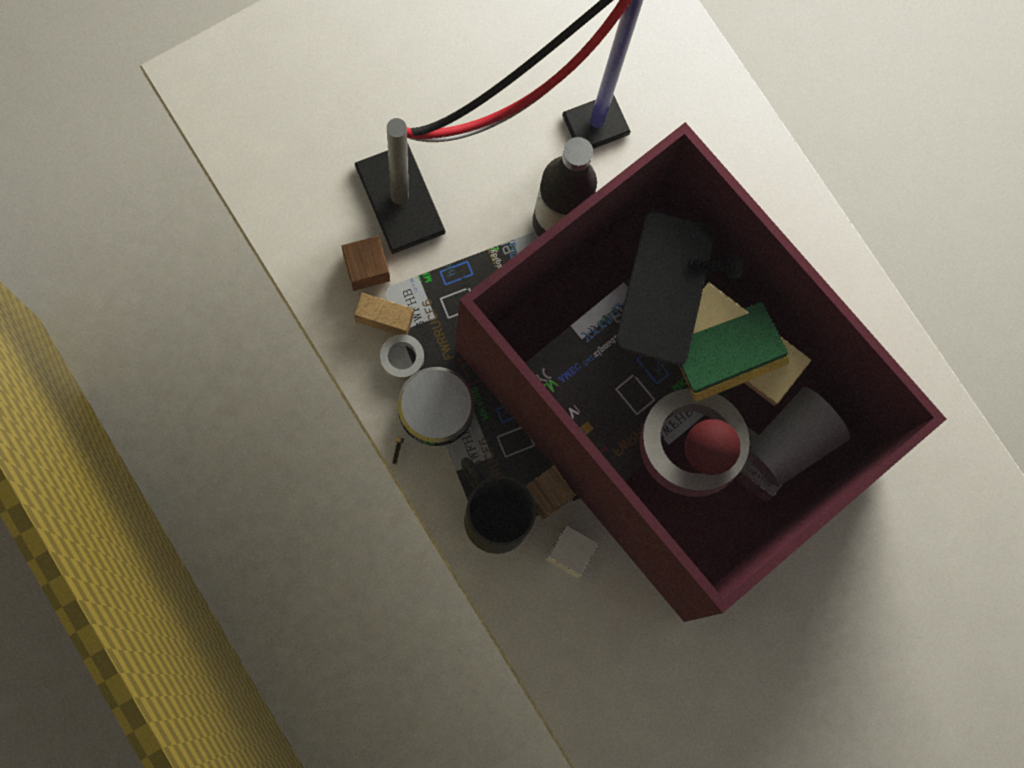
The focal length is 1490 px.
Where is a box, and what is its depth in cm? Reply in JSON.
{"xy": [383, 314], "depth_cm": 165.9}
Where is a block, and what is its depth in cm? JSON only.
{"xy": [572, 551], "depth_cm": 161.3}
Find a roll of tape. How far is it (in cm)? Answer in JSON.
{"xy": [665, 468], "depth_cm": 152.6}
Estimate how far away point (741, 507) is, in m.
1.67
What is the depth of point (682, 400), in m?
1.55
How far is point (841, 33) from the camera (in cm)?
248.1
